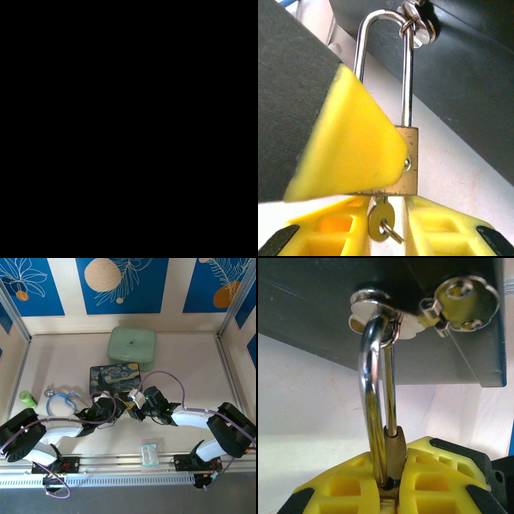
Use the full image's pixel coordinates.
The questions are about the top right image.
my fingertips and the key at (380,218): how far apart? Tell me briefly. Distance from the fingertips to the key at (380,218): 1.5 cm.
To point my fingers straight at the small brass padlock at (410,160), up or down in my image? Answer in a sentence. Going by the hand-eye camera, the hand must shift toward the small brass padlock at (410,160) up.
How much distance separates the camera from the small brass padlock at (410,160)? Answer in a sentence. Seen from the camera, the small brass padlock at (410,160) lies at a depth of 7.9 cm.
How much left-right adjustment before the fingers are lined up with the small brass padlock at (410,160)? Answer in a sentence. The lateral move that lines the hand up with the small brass padlock at (410,160) is 0.8 cm right.
